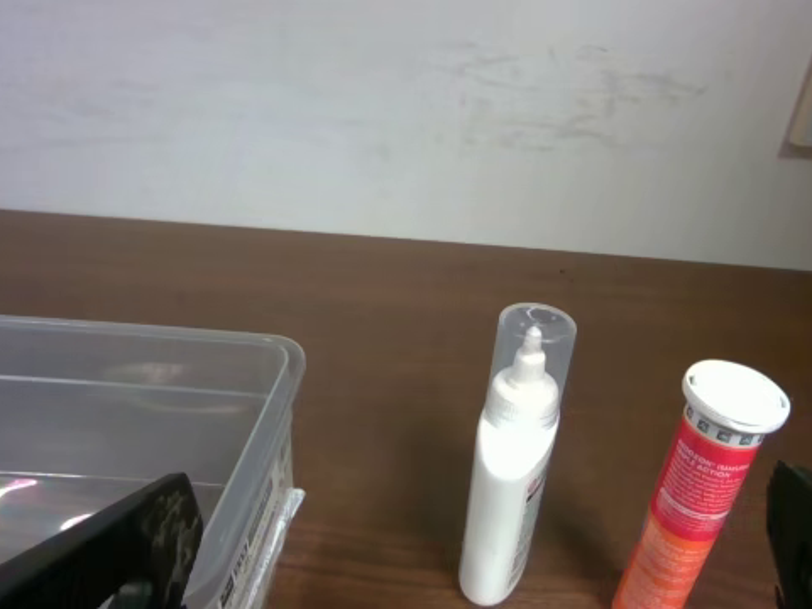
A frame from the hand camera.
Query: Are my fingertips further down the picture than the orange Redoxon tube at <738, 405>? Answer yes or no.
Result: yes
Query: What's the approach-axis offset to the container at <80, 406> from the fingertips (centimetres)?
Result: about 15.6 centimetres
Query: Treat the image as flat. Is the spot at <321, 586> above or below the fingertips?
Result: below
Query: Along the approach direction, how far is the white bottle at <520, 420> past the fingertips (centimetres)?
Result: about 10.4 centimetres
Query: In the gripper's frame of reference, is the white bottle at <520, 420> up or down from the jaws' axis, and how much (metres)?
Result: 0.059 metres down
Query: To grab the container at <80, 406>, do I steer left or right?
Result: left
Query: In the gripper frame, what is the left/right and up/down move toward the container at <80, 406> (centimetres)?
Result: 19.4 centimetres left, 9.2 centimetres down
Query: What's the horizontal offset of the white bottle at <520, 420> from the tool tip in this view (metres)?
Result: 0.023 metres right
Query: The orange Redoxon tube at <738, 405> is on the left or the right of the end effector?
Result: right
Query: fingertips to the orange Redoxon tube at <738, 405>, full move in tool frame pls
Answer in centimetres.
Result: 9.2 centimetres right, 3.5 centimetres down, 8.0 centimetres forward
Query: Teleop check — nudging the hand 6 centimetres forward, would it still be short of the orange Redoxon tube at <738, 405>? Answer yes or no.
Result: yes
